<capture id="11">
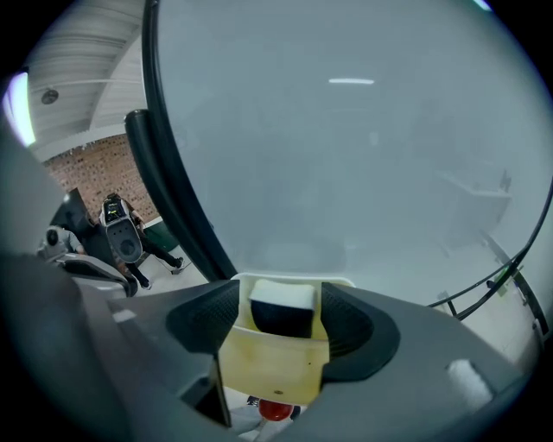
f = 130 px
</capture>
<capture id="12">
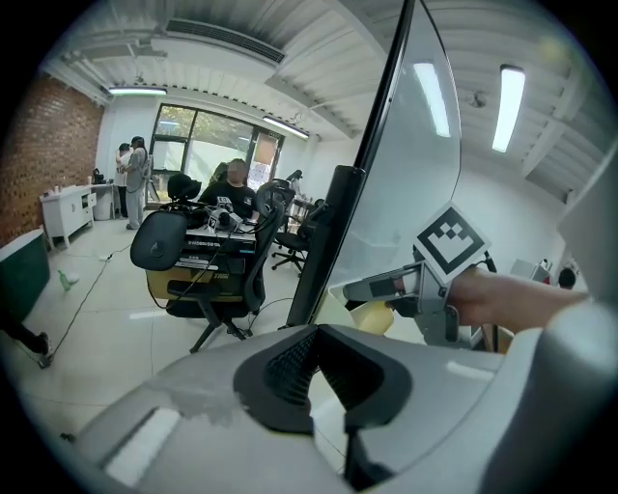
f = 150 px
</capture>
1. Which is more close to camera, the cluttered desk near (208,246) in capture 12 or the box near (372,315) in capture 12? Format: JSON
{"estimate": "box"}
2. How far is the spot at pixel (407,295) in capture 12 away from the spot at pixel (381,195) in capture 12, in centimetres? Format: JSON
{"estimate_cm": 15.1}
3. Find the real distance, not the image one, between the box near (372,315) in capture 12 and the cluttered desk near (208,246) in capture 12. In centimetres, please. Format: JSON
{"estimate_cm": 67.8}
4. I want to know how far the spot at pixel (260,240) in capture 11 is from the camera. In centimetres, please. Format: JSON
{"estimate_cm": 10.1}
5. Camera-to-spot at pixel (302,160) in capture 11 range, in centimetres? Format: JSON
{"estimate_cm": 6.7}
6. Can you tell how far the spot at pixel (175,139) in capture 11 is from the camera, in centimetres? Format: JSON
{"estimate_cm": 6.4}
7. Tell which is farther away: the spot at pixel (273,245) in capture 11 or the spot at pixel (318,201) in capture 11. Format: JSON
{"estimate": "spot at pixel (273,245) in capture 11"}
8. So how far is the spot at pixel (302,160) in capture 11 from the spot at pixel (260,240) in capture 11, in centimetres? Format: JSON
{"estimate_cm": 6.5}
